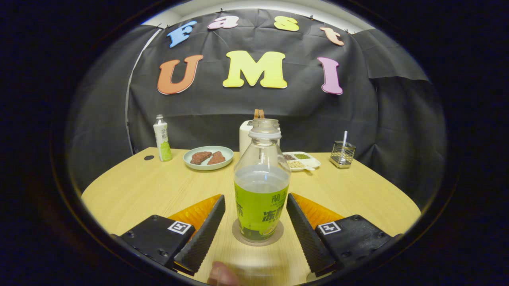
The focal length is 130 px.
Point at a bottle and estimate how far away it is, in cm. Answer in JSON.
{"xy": [262, 171], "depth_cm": 11.5}
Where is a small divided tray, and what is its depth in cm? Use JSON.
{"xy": [311, 163], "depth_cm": 45.2}
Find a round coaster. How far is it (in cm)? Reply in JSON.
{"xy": [236, 228], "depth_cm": 17.6}
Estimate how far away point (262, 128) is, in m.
0.12
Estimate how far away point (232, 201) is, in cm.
25.8
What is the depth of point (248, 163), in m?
0.12
